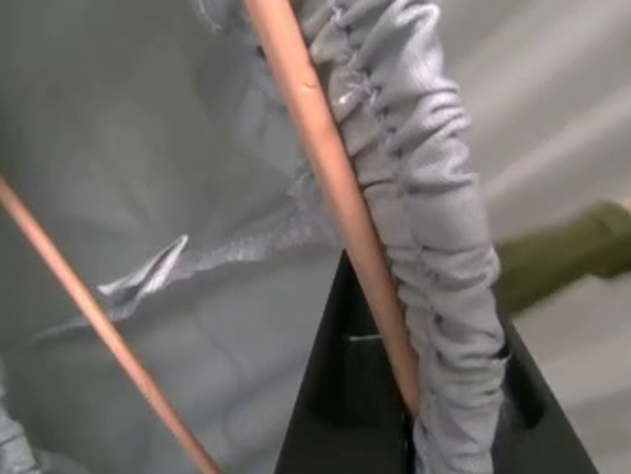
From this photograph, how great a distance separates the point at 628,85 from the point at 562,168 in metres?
0.185

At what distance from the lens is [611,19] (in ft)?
3.385

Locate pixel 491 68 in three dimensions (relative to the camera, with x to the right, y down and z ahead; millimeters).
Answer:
(361, -346, 1231)

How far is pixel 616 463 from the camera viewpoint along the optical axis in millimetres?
1077

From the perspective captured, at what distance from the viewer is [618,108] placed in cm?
103.8

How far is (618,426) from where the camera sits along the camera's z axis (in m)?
1.053

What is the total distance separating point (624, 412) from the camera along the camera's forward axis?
1.044m

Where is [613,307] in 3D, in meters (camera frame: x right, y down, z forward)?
(0.548, 0.129, 1.076)

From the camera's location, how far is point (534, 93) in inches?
45.82

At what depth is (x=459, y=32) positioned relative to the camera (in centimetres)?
127.4

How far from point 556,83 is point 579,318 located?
45.0 centimetres

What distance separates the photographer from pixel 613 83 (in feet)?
3.418

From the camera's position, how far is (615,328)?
3.490ft

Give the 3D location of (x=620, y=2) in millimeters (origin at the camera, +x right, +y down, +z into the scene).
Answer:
(525, -403, 1014)
